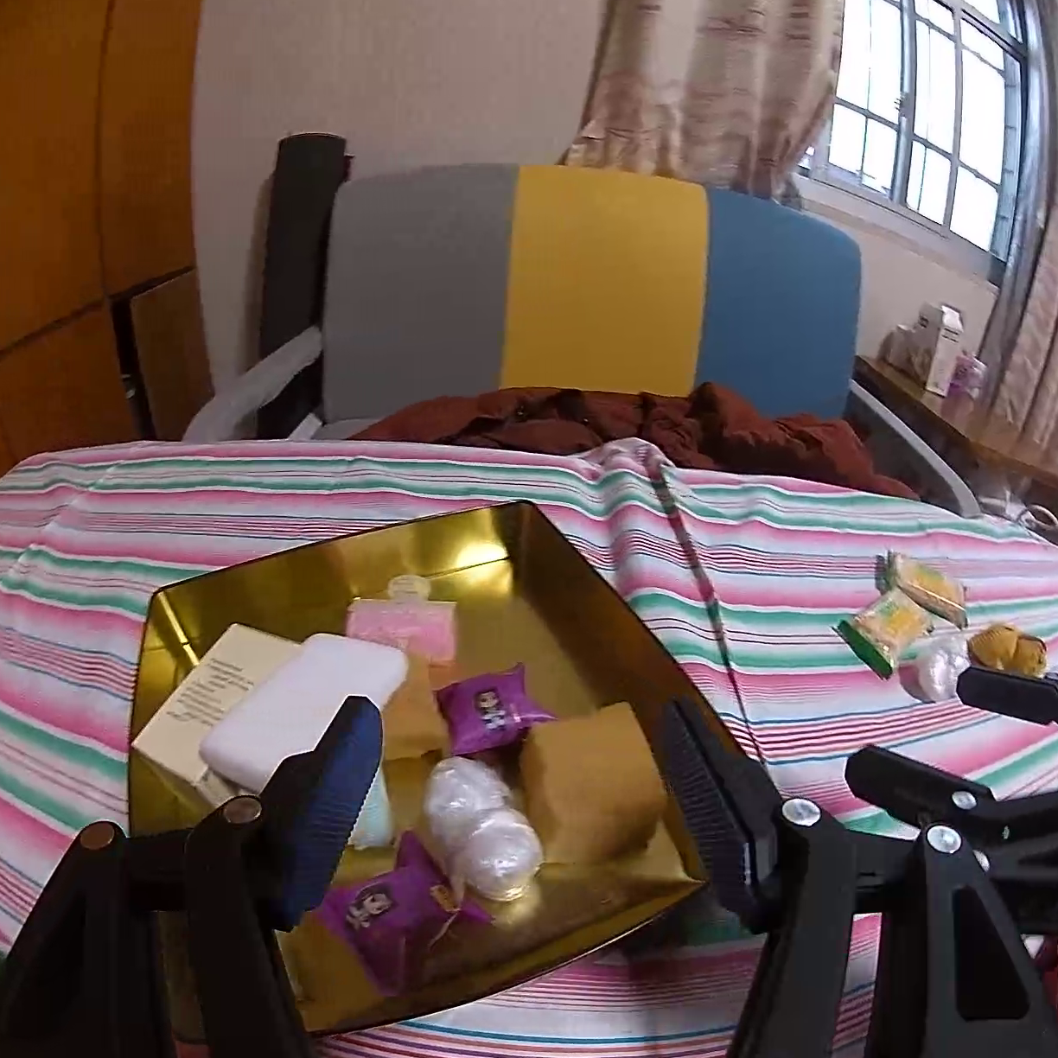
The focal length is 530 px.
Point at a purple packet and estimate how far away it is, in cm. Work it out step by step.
Position in the image: (490, 708)
Endpoints: (447, 722), (531, 699)
Apparent size = sqrt((531 - 447)**2 + (722 - 699)**2) = 87 px
Physical size ~ 4.5 cm
Depth = focal length * physical size / apparent size = 530 * 4.5 / 87 = 27.4 cm
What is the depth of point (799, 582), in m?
0.415
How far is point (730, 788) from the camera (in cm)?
7.9
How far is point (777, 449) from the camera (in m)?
0.646
